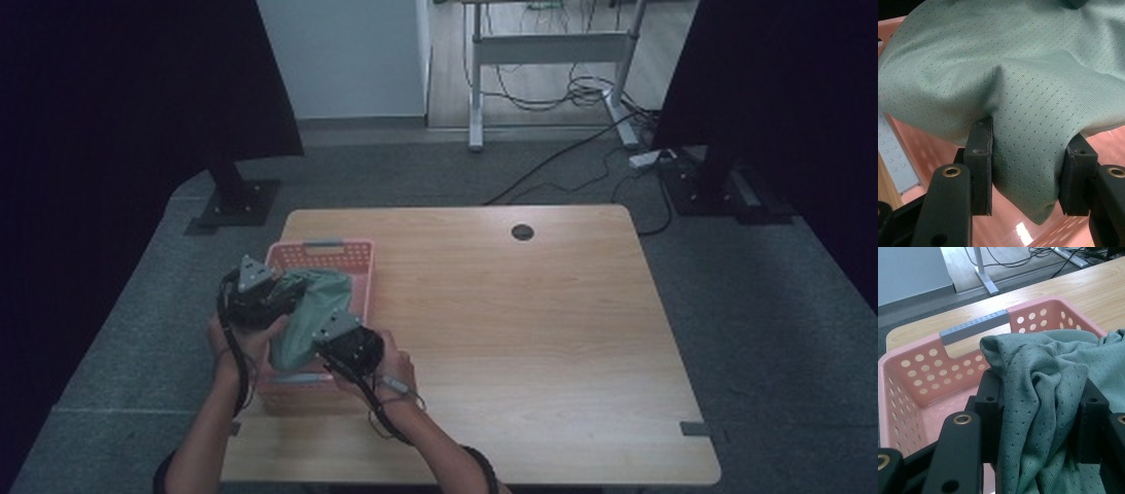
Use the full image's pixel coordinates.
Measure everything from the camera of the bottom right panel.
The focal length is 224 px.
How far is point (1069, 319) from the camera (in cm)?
25.1
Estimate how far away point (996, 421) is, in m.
0.076
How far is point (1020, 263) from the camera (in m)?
1.965
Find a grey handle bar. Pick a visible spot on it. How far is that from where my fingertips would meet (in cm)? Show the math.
Where the fingertips would meet: pixel (1031, 385), depth ≈ 11.4 cm
Grey handle bar: pixel (975, 332), depth ≈ 24.7 cm
Ahead = object depth - fingertip depth = 24.7 - 11.4 = 13.3 cm
Right of the fingertips ≈ -5.1 cm
Down from the fingertips ≈ -4.9 cm
Distance = √(ahead² + right² + down²) = √(13.3² + (-5.1)² + (-4.9)²) = 15.1 cm
